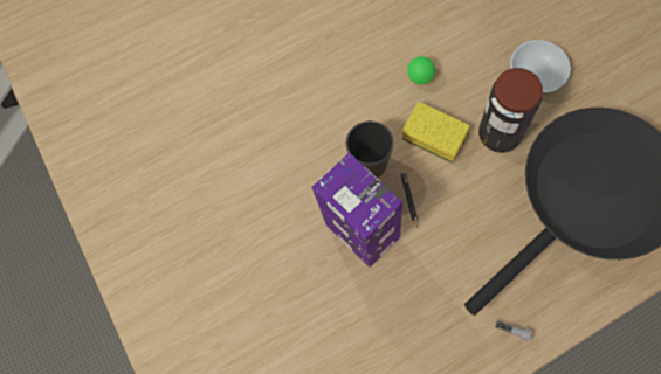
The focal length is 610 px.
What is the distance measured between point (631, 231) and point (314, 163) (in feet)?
1.620

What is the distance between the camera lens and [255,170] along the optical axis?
96.5 centimetres

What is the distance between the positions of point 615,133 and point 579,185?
0.344 feet

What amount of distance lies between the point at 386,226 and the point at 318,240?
17.7cm

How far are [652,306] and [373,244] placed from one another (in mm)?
1018

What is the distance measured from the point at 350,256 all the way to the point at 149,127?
0.388 meters

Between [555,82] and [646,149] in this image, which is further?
[555,82]

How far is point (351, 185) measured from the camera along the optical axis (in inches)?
29.60

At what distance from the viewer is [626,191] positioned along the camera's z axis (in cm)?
89.4

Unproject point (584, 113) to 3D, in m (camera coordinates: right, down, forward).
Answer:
(0.391, -0.113, 0.904)

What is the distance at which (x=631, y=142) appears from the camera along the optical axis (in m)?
0.912

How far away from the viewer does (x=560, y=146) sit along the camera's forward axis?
36.48 inches

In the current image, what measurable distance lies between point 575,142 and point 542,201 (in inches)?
4.55

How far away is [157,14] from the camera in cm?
107.5

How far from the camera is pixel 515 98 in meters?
0.798

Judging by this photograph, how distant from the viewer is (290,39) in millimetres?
1037

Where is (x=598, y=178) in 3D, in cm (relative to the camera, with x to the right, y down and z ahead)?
(41.3, -1.3, 90.4)

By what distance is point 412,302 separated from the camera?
2.873 feet

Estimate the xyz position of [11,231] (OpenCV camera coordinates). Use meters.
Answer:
(-0.826, 0.117, 1.672)
